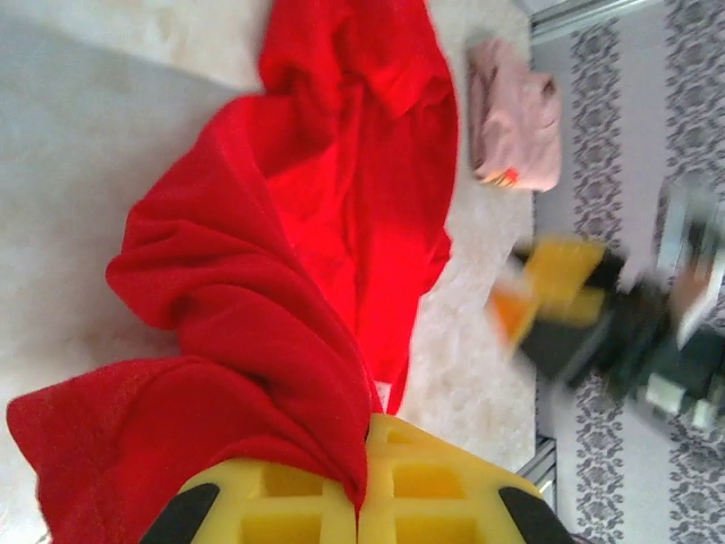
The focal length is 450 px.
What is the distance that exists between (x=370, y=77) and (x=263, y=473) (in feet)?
1.148

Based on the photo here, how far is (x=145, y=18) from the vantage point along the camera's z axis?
26.3 centimetres

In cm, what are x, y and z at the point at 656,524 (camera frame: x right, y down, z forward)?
(47.1, 38.7, 68.8)

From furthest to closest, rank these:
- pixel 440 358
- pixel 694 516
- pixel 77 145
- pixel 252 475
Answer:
pixel 694 516, pixel 440 358, pixel 77 145, pixel 252 475

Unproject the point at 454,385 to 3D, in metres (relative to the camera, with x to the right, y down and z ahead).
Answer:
(0.118, 0.131, 0.529)

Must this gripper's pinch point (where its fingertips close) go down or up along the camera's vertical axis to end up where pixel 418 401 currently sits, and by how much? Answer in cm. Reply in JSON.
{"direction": "down", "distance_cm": 9.9}

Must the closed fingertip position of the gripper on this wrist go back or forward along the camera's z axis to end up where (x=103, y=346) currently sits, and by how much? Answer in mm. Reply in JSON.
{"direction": "forward", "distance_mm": 152}

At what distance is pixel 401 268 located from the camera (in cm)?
40.6

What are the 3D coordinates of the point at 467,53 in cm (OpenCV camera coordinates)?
(14.0, -27.7, 55.2)

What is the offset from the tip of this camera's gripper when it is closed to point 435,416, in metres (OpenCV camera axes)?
(0.089, 0.123, 0.404)

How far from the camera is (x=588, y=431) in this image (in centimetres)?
75.1

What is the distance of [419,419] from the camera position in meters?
0.475

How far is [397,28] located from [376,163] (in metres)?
0.107

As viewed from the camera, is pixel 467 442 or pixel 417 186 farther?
pixel 467 442

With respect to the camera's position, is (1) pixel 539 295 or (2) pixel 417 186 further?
(2) pixel 417 186

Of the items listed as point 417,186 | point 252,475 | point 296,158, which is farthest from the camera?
point 417,186

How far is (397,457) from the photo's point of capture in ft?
0.238

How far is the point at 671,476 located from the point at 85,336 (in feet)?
2.666

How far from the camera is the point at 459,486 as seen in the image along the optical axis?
0.067 m

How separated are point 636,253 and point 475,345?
0.341 metres

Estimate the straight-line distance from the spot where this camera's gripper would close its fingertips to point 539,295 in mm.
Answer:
200

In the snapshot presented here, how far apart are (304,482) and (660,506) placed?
84.4 centimetres

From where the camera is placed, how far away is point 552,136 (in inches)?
25.53

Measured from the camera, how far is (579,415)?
760mm

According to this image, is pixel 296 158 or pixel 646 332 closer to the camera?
pixel 646 332

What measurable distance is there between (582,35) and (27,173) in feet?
2.729

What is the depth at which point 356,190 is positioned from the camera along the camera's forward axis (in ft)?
1.246
